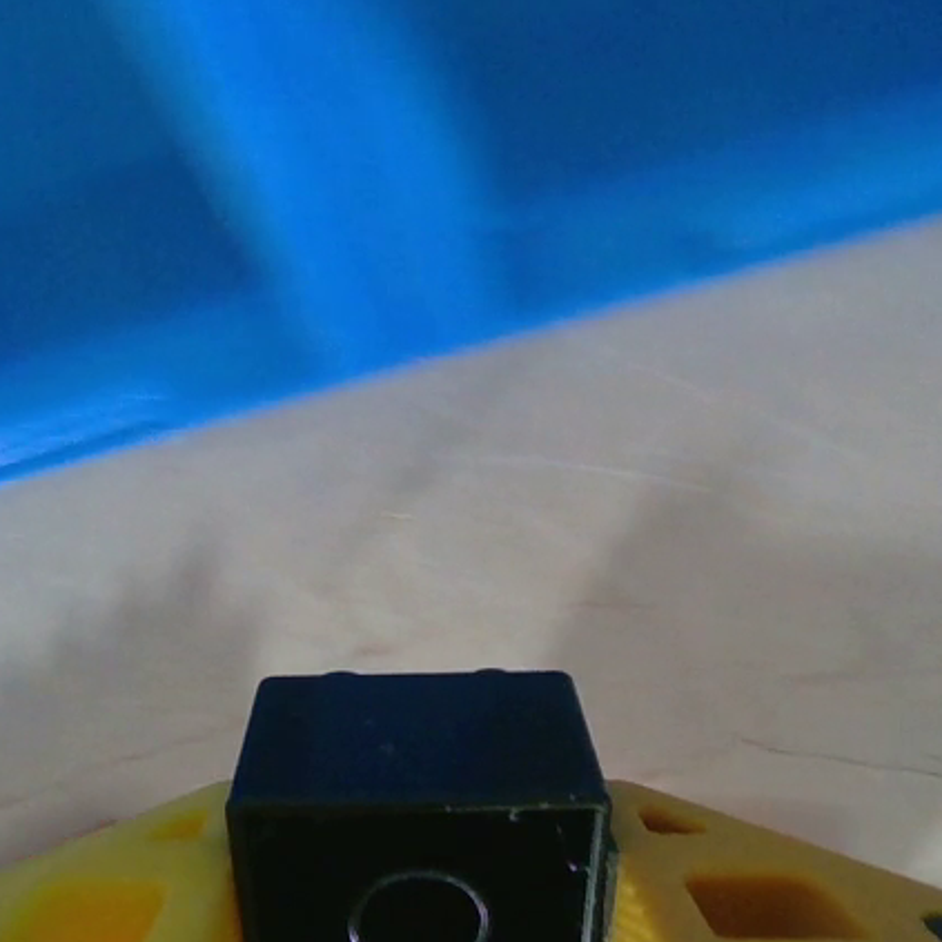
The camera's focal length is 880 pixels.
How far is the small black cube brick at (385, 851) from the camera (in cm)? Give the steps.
Actual size ≈ 3.2 cm
Edges: (232, 851), (613, 851)
Apparent size = 613 − 232 = 381 px
Distance = focal length × actual size ÷ apparent size = 880 × 3.2 ÷ 381 = 7.4 cm
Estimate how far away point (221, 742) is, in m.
0.199
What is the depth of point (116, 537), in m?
0.192
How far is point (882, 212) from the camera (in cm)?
16.7
